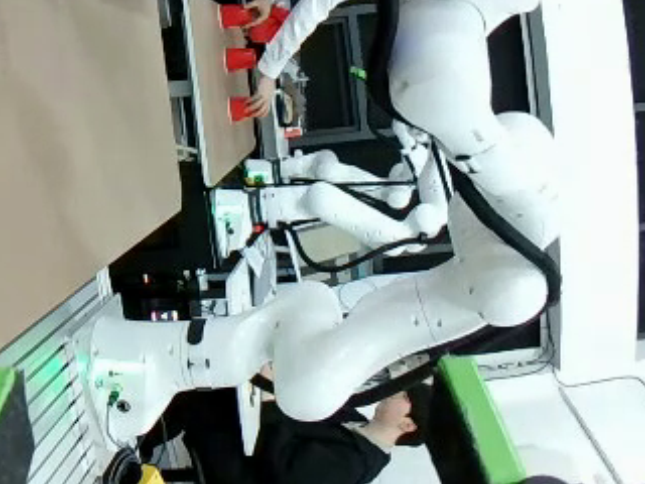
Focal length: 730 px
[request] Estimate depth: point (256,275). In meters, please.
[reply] 2.64
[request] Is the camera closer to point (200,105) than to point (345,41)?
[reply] yes
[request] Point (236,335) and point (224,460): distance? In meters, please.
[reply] 1.63
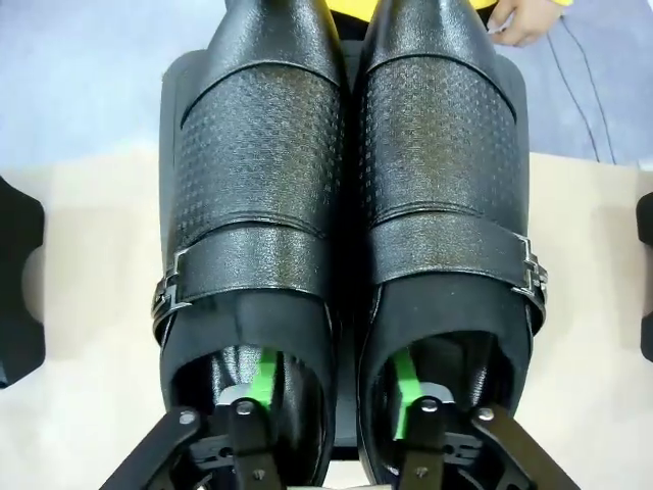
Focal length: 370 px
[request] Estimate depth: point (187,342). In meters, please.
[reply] 0.11
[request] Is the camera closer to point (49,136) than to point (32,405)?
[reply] no
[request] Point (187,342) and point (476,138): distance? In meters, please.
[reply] 0.13
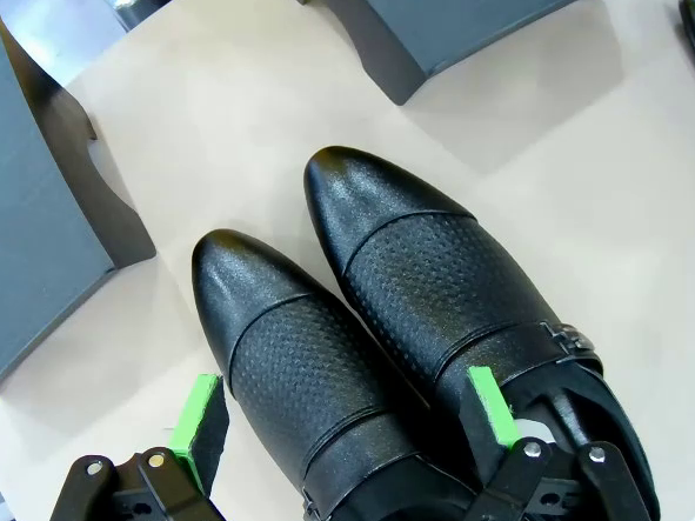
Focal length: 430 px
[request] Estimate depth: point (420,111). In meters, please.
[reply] 0.26
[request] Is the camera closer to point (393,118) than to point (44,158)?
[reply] no
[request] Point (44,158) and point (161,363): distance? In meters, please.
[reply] 0.15
